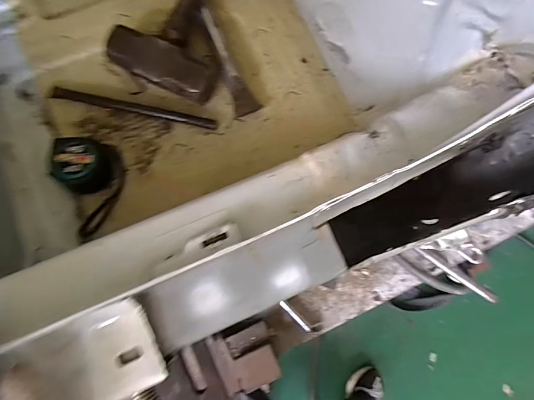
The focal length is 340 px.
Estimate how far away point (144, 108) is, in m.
0.45
